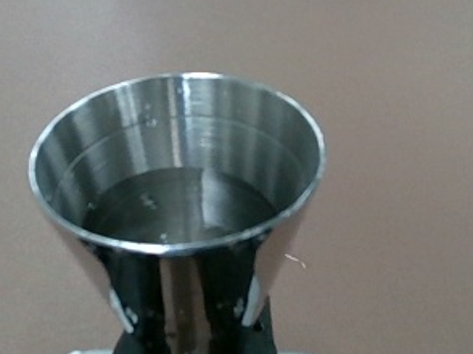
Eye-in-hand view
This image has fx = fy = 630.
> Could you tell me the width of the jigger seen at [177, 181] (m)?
0.044 metres
